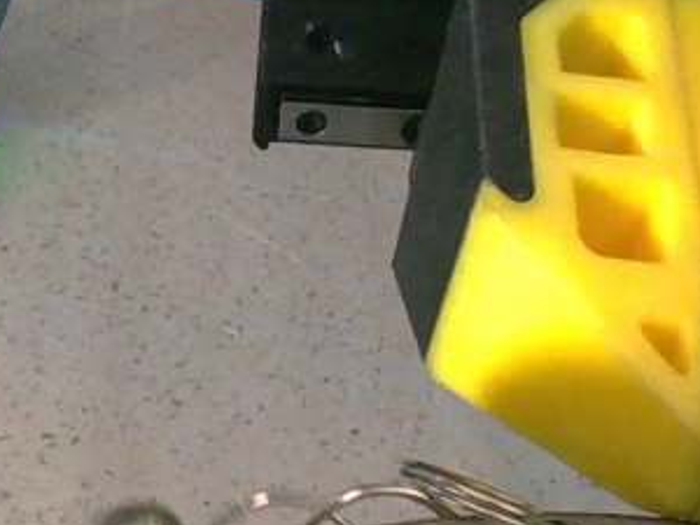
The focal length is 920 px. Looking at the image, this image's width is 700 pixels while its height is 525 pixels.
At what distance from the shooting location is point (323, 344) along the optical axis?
41.3 cm

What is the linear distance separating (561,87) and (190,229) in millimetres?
347

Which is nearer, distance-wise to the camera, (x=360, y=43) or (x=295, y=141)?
(x=360, y=43)

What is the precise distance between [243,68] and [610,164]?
48.6 centimetres

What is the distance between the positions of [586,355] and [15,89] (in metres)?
0.449

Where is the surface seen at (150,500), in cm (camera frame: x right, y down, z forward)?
(-7.3, 8.7, 32.7)

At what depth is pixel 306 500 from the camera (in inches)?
13.39

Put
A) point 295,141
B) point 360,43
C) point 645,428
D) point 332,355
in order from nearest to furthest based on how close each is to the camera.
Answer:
point 645,428 < point 360,43 < point 295,141 < point 332,355

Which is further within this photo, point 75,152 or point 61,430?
point 75,152

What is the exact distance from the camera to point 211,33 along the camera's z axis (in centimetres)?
59.4

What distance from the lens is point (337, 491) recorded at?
1.166 feet

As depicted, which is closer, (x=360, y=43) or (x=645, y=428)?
(x=645, y=428)

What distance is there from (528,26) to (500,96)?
11 millimetres

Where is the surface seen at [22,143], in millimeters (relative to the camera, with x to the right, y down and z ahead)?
(-169, -61, 454)

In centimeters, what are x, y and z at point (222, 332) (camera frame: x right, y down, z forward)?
(-5.6, 3.1, 39.9)

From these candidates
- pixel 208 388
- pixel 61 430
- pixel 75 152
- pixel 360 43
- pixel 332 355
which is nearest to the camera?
pixel 360 43

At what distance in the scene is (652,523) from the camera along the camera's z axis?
105mm

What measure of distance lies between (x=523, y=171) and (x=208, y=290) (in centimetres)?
32.1

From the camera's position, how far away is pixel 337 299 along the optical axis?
1.435ft

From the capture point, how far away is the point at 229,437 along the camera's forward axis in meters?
0.358

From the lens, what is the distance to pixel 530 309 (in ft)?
0.352

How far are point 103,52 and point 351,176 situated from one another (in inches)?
6.68

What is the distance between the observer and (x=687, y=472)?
102 mm
